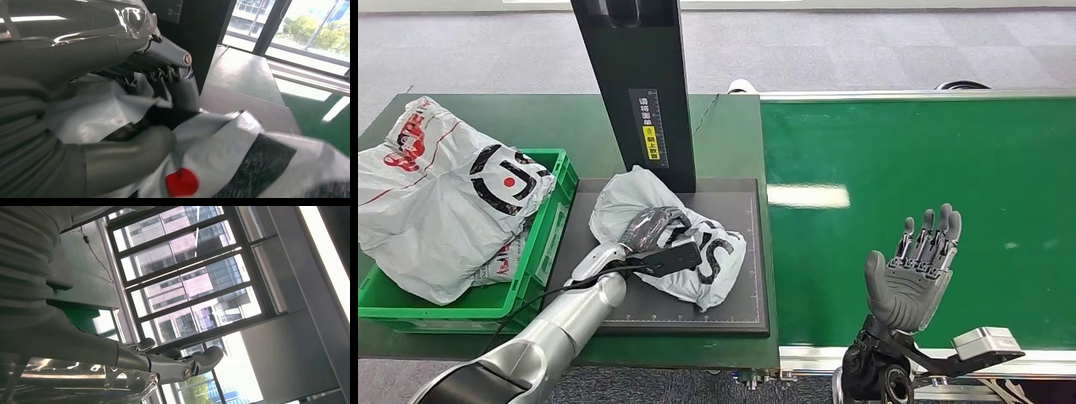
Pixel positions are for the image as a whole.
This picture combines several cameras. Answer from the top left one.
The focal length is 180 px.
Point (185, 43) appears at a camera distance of 24.4 cm.
